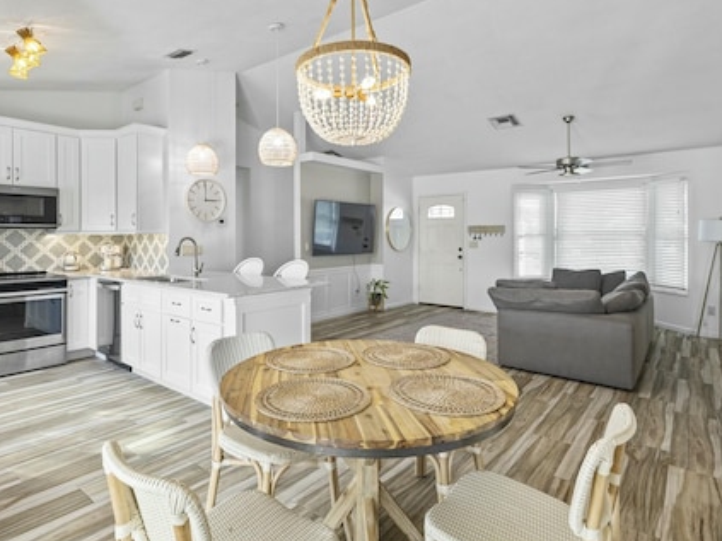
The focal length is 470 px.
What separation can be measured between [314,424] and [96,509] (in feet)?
5.24

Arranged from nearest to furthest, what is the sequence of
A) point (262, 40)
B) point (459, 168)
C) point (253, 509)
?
1. point (253, 509)
2. point (262, 40)
3. point (459, 168)

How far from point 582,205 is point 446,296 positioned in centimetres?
269

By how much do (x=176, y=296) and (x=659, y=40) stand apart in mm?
4619

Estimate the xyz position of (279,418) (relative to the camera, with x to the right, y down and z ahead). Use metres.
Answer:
(-0.24, 0.43, 1.41)

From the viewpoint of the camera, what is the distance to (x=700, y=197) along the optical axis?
6.04 m

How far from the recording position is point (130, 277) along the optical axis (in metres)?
4.41

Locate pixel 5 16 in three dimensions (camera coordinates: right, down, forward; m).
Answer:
(-2.41, -1.72, 3.04)

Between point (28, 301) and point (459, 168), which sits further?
point (459, 168)

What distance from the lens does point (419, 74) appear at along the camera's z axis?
5.16 metres

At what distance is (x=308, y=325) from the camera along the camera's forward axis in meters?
3.85

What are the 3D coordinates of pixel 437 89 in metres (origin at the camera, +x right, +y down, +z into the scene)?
(0.89, -2.12, 5.43)

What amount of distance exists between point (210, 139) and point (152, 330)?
2.17 metres

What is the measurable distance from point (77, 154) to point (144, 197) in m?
0.81

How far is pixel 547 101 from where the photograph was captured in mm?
5268

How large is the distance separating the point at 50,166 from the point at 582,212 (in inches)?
269

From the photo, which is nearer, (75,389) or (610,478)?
(610,478)

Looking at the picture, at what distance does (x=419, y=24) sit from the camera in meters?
4.37

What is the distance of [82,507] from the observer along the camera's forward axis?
2.29m

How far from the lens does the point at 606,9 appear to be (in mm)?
3786

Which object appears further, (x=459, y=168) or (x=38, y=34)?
(x=459, y=168)

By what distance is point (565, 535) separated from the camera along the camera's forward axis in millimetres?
1417

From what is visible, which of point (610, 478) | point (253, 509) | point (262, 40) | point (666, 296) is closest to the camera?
point (610, 478)
